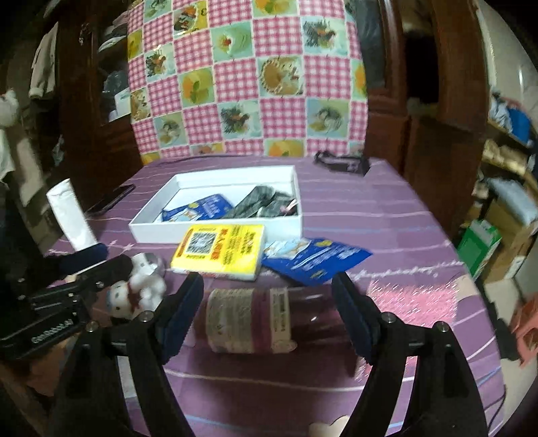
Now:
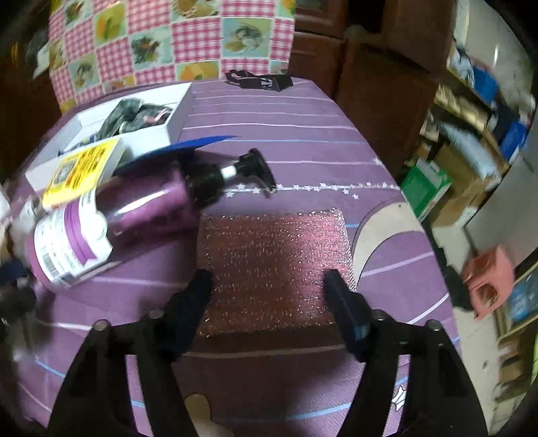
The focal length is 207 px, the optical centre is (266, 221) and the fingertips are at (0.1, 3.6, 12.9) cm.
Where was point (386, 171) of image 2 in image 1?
[454, 249]
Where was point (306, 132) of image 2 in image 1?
[394, 220]
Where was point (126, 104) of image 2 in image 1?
[261, 190]
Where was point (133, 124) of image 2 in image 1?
[271, 211]
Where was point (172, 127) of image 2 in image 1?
[301, 218]
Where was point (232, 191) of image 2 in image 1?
[357, 276]
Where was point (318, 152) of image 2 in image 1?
[406, 239]
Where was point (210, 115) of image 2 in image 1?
[316, 202]
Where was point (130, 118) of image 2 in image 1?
[265, 204]
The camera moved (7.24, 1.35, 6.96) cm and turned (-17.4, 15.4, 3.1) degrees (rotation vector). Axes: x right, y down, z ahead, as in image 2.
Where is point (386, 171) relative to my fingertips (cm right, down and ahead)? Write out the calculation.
Same point in image 1: (454, 249)
Lens distortion: too large to triangulate
Estimated depth ~ 21.5 cm
Right of the camera ~ 14.6 cm
Down from the camera ~ -6.1 cm
From the fingertips = (right, down, depth) - fingertips = (14.6, -6.1, 21.5) - (0.1, 3.6, 12.9) = (14.5, -9.7, 8.6) cm
Is that point where the fingertips would close? no
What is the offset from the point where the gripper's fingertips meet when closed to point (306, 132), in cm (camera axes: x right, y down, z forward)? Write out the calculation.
Same point in image 1: (394, 220)
Lens distortion: too large to triangulate
Estimated depth ~ 25.1 cm
Right of the camera ~ 5.2 cm
Down from the camera ~ -11.7 cm
From the fingertips = (right, down, depth) - fingertips = (5.2, -11.7, 25.1) - (0.1, 3.6, 12.9) = (5.1, -15.3, 12.2) cm
Is that point where the fingertips would close? no
